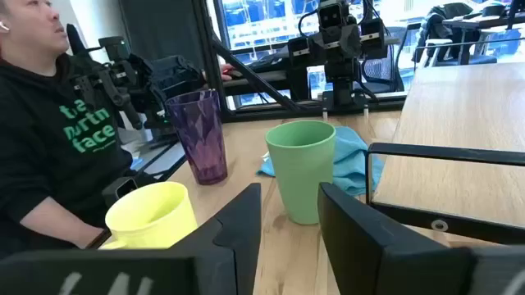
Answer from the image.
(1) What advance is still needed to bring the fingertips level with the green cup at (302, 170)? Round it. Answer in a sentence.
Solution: Only counting the approach direction, the green cup at (302, 170) is forward of the fingertip plane by 18 cm.
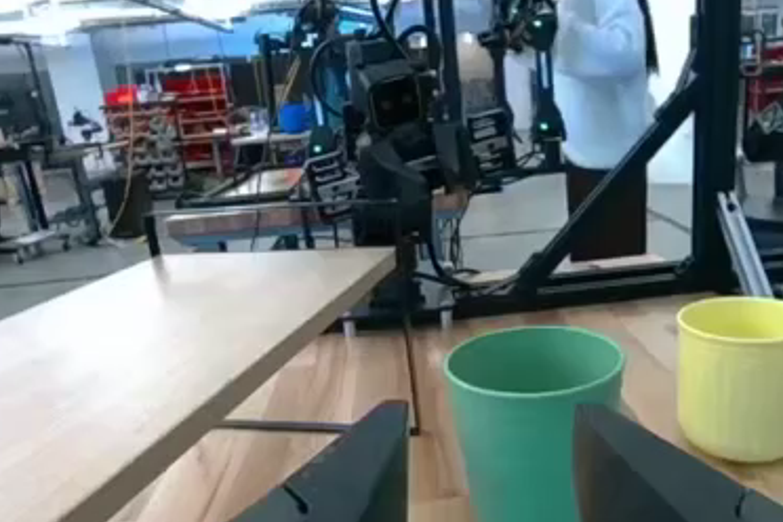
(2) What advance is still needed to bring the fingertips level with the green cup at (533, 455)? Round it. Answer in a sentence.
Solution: Only counting the approach direction, the green cup at (533, 455) is forward of the fingertip plane by 16 cm.
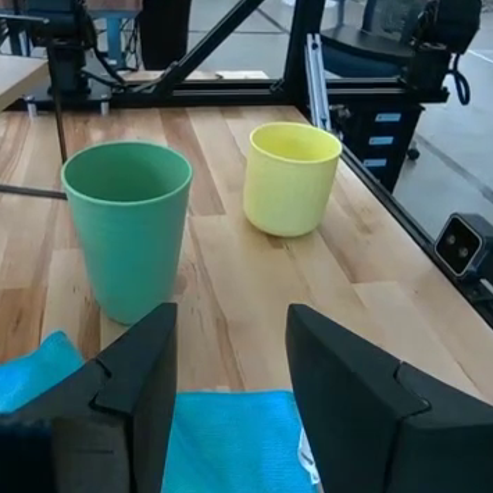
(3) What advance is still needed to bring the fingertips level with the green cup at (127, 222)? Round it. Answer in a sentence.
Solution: Only counting the approach direction, the green cup at (127, 222) is forward of the fingertip plane by 16 cm.
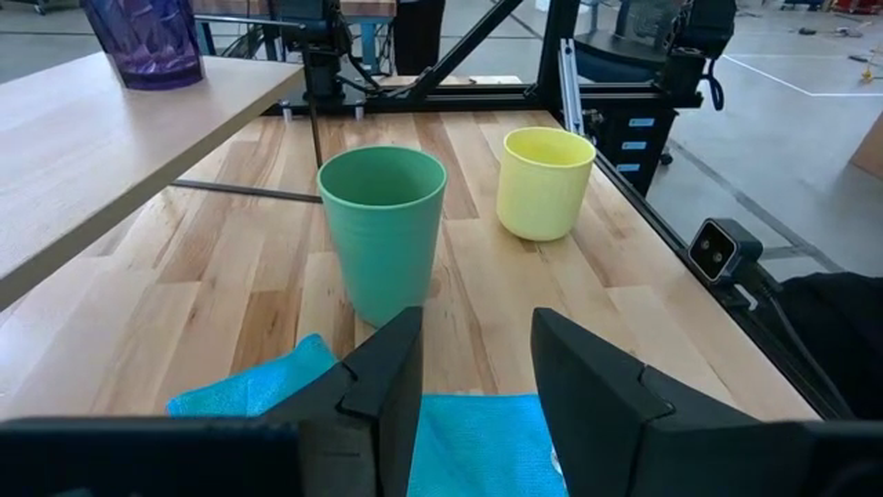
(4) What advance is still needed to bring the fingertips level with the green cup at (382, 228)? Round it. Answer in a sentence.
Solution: Only counting the approach direction, the green cup at (382, 228) is forward of the fingertip plane by 17 cm.
